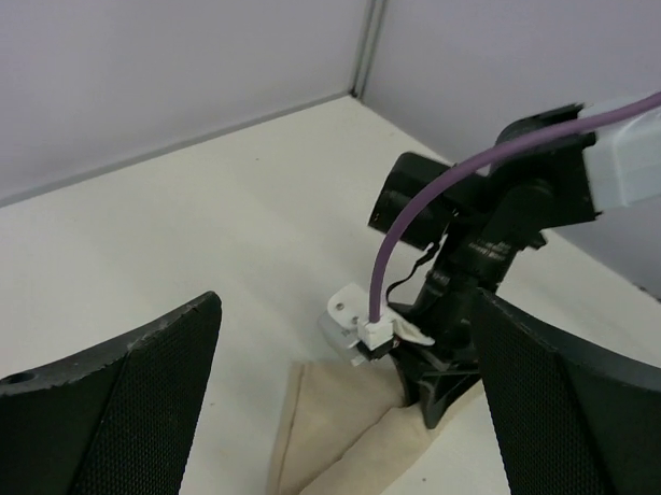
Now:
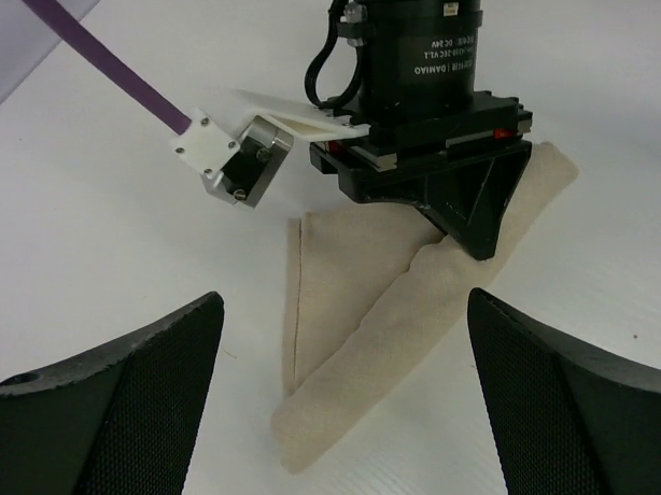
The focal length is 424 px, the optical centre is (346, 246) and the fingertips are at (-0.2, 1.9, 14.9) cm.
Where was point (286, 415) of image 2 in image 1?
out of view
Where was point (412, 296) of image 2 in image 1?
[387, 443]
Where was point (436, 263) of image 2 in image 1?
[403, 423]
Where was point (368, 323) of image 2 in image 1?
[351, 455]
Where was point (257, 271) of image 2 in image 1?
[262, 394]
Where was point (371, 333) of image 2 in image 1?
[352, 462]
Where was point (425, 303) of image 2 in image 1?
[394, 450]
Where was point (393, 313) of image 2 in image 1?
[371, 452]
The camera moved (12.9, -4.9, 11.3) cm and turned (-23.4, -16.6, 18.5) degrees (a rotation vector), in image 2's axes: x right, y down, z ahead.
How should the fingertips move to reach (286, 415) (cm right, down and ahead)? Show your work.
Match in image 1: out of view, so can't triangulate
Depth ~ 26.3 cm
Right of the camera = (x - centre x) * depth / focal length = (286 - 346) * 26.3 / 424 = -3.7 cm
Down from the camera = (y - centre y) * depth / focal length = (415 - 246) * 26.3 / 424 = 10.5 cm
From the fingertips = (right, down, depth) - fingertips = (-3.7, 10.5, 26.3) - (-0.2, 1.9, 14.9) = (-3.5, 8.6, 11.4) cm
Is that point where the fingertips would close? no
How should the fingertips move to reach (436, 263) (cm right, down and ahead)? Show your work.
Match in image 1: (403, 423)
Lens distortion: small
Corrected for the turn = (403, 423) rotated by (23.4, 16.6, -18.5) degrees = (556, 202)
Disparity in x = 556 - 436 = 120 px
Pixels from centre = 556 - 346 = 210 px
Depth = (focal length * move right - pixels from centre * move ahead) / disparity = (424 * 12.9 - 210 * 11.3) / 120 = (5469.6 - 2373) / 120 = 3096.6 / 120 = 25.8 cm
Right of the camera = (x - centre x) * depth / focal length = (436 - 346) * 25.8 / 424 = 5.5 cm
Down from the camera = (y - centre y) * depth / focal length = (263 - 246) * 25.8 / 424 = 1.0 cm
From the fingertips = (right, down, depth) - fingertips = (5.5, 1.0, 25.8) - (-0.2, 1.9, 14.9) = (5.7, -0.9, 10.9) cm
Is that point where the fingertips would close? no
